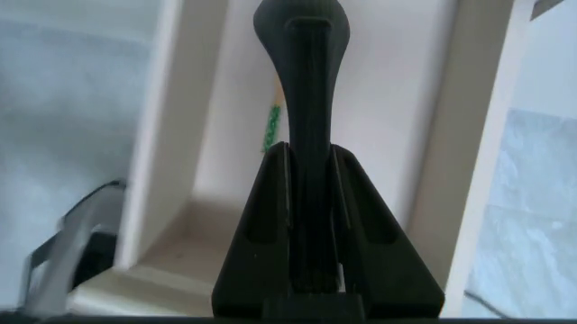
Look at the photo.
1. Work out how far the surface at x=74, y=101 is from the camera's viewpoint.
33.9 inches
2. Straight-line distance, the surface at x=106, y=166 to the surface at x=18, y=117?
12.9 inches
3. How far does the camera sit from the surface at x=89, y=154?
34.3 inches
4. how far apart the surface at x=74, y=101 and the surface at x=89, y=154
6.4 inches
5. Can you tell how far the surface at x=106, y=166 is from the camera?
34.1 inches
6. If I'm looking through this camera, how far away is the surface at x=18, y=117?
35.3 inches
7. i need the depth for the surface at x=121, y=68
32.7 inches
